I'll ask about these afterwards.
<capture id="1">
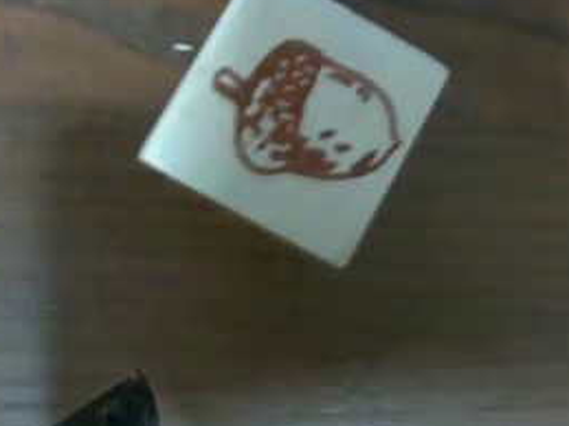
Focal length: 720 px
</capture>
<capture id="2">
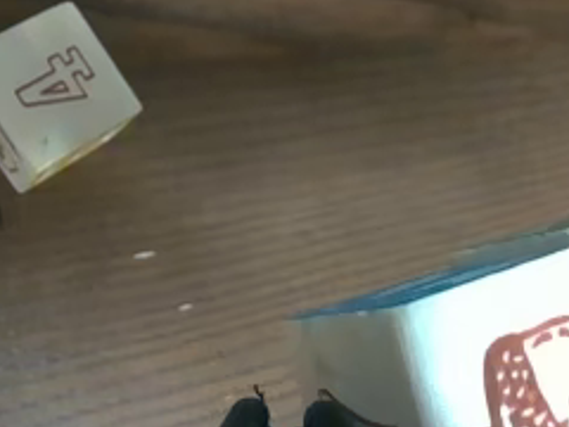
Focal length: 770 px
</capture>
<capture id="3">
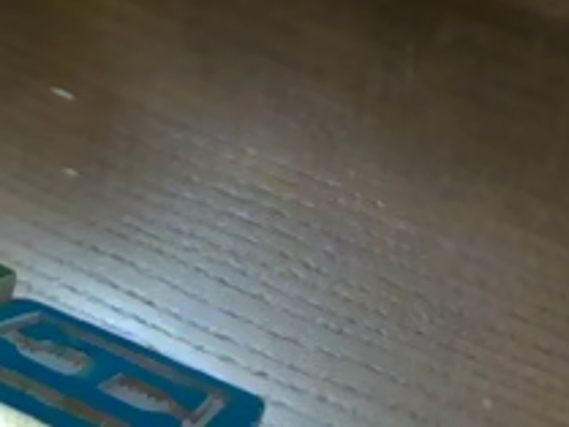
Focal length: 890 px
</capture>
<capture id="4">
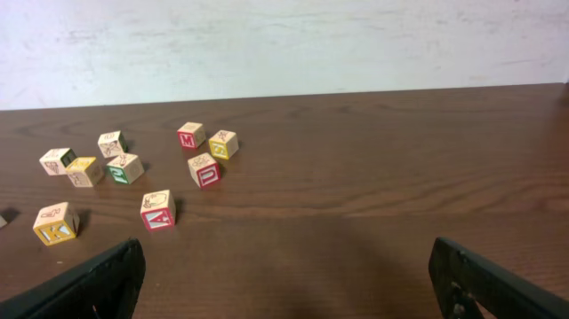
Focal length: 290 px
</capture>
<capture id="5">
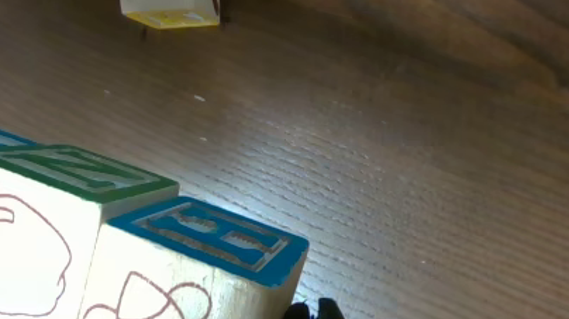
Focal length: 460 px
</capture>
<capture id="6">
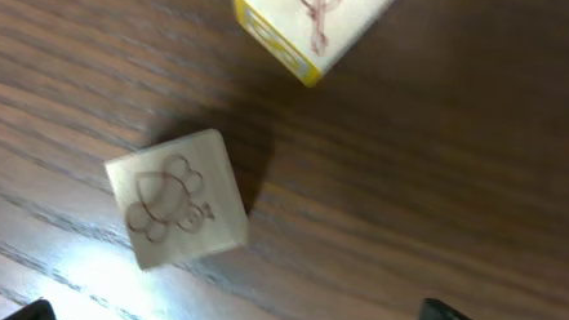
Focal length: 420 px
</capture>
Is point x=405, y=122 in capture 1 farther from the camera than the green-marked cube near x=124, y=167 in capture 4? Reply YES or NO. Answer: NO
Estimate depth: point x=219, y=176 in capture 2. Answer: 8.6 in
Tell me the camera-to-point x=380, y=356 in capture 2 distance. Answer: 3.5 in
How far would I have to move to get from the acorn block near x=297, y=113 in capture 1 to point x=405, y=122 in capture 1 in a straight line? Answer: 0.6 in
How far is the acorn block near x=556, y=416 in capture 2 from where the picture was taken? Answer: 3.5 in
